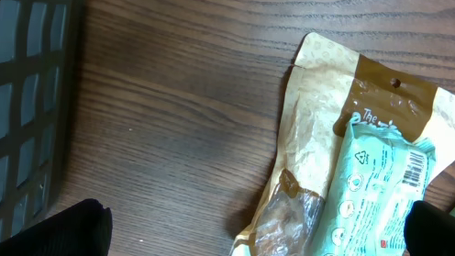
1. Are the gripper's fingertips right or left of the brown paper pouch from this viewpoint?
left
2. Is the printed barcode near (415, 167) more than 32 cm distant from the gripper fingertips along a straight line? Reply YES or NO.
NO
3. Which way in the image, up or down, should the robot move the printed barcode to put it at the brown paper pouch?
up
